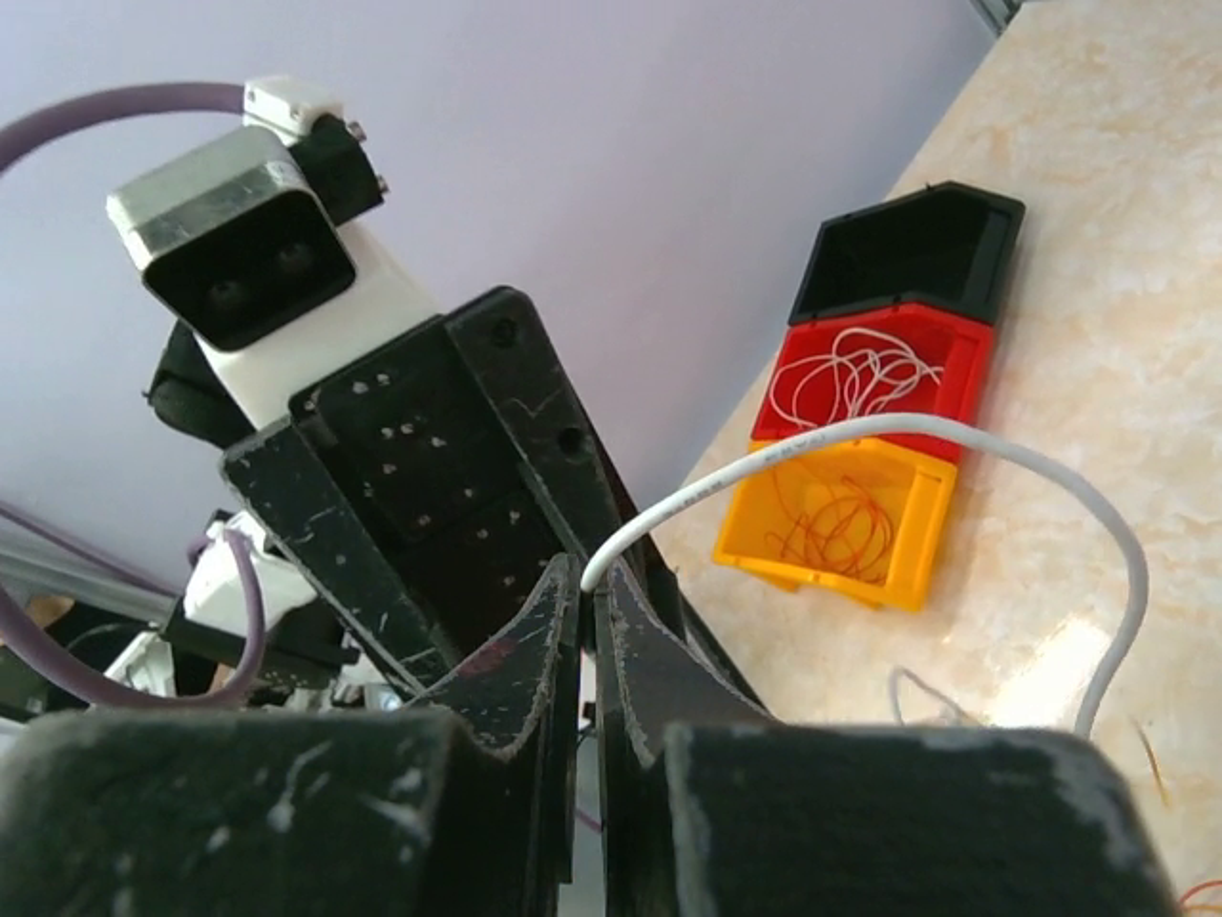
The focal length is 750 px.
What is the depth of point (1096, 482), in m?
0.51
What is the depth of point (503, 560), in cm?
19.6
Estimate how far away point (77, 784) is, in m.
0.03
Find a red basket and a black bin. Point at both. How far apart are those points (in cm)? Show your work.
Red basket: pixel (951, 342), depth ≈ 60.9 cm
Black bin: pixel (936, 247), depth ≈ 69.1 cm
Difference across the image ≈ 10.5 cm
Depth difference = 69.1 − 60.9 = 8.2 cm
Straight-line distance = √(difference across the image² + depth difference²) = √(10.5² + 8.2²) = 13.3 cm
